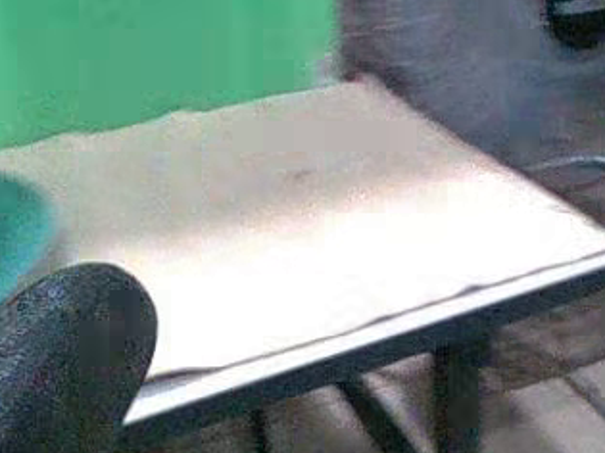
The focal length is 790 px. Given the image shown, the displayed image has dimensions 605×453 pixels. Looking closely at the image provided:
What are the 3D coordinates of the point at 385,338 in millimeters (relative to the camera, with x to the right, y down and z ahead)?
(34, 47, 326)

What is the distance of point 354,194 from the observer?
17.85 inches

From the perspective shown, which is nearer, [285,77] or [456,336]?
[456,336]

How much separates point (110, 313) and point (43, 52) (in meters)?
0.503

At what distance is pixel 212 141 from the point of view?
54.5cm

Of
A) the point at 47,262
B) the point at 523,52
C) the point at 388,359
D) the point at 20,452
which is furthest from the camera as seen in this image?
the point at 523,52

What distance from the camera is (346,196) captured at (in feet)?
1.491

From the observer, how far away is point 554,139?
0.875 m

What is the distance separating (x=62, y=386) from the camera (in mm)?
75

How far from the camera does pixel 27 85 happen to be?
1.812ft

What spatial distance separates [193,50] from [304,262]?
0.832 feet

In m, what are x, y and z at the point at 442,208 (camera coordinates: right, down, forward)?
(0.076, -0.010, 0.428)

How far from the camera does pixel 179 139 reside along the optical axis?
0.553 meters

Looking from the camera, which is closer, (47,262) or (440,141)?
(47,262)

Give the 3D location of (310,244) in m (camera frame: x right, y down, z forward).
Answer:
(0.004, 0.010, 0.405)

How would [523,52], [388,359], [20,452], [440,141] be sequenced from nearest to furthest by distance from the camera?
1. [20,452]
2. [388,359]
3. [440,141]
4. [523,52]

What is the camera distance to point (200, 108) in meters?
0.601

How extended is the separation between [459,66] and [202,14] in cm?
32.2

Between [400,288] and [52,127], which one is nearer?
[400,288]

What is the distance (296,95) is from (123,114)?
131mm

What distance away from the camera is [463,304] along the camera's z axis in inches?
13.51

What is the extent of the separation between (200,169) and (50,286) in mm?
425

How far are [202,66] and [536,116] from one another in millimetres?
408
